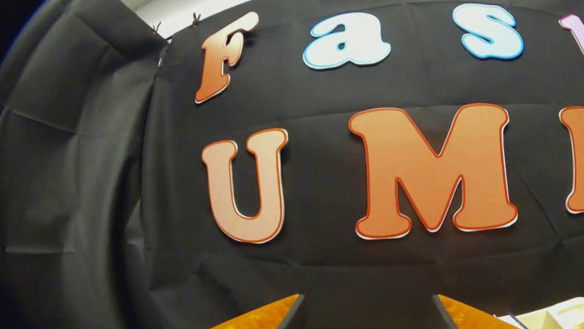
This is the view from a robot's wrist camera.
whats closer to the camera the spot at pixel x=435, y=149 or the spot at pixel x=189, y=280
The spot at pixel x=435, y=149
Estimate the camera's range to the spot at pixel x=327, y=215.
56.7 cm
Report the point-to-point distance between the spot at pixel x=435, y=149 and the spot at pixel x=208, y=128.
62.7 cm
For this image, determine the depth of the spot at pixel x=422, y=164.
48.6 cm
